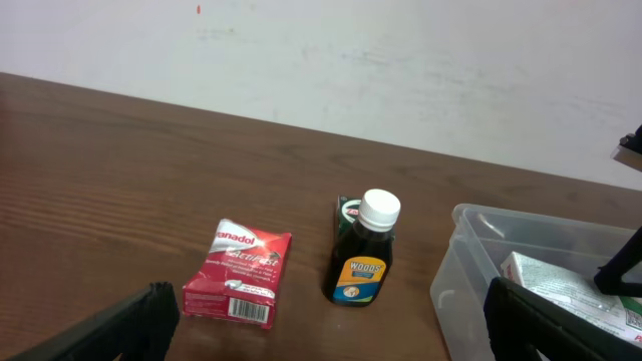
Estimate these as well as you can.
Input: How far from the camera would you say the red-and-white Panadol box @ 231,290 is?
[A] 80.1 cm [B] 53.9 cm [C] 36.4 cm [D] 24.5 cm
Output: D
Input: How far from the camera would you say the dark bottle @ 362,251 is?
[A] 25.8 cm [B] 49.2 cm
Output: A
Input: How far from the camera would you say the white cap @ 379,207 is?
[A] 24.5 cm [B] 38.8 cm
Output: A
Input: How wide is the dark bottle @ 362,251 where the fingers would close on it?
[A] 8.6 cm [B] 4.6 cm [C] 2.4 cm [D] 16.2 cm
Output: B
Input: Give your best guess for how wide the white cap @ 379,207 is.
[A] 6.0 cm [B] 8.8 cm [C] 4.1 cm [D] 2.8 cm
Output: D
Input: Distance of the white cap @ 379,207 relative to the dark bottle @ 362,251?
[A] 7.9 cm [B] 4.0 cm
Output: B
